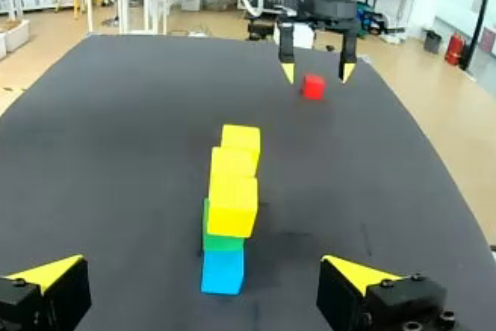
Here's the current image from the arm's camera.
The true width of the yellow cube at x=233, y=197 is 1.2in.
